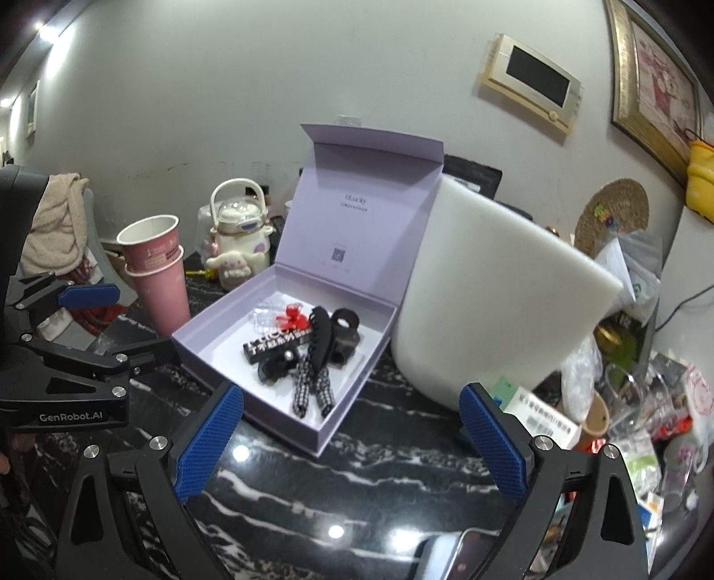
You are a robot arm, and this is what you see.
**How far does the red bow clip near [292, 319] lie from the point of view of this shot? Reply in plain English.**
About 39.5 centimetres from the camera.

**Depth reading at the long black packet near [277, 346]? Reply in plain English.**
35.5 centimetres, roughly.

**Can you tell me whether the surface at [258, 494] or the checkered ribbon near [308, 393] is closer to the camera? Reply in plain English.**
The surface at [258, 494] is closer.

**Is the large white foam block near [500, 290] out past 10 centimetres from the camera? Reply YES or NO.**
YES

**How far is the surface at [529, 124] from me, looking through this camera? Reply in plain English.**
That's 41.0 centimetres.

**the surface at [372, 415] or the open lilac box near [277, 417] nearer to camera
Reply in plain English.**
The open lilac box near [277, 417] is closest.

